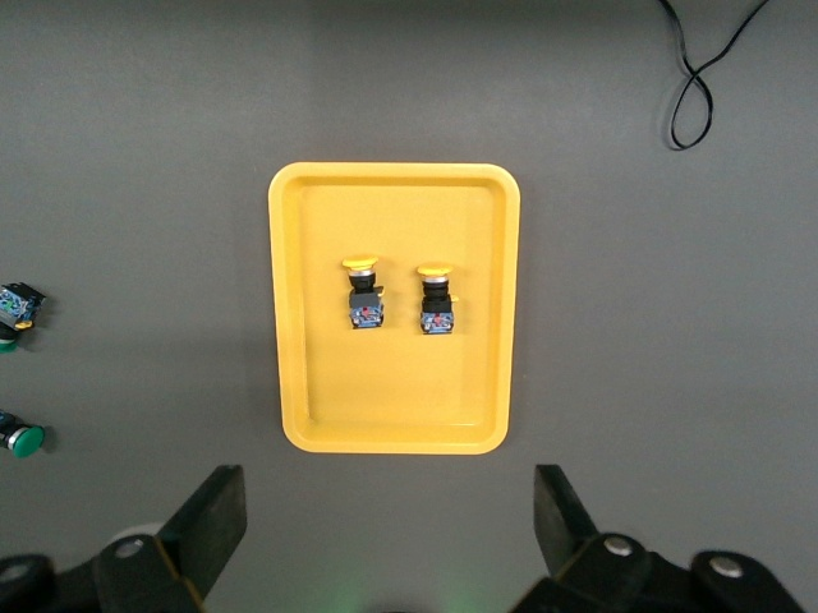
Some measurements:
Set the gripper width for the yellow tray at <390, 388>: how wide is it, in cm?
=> About 26.3 cm
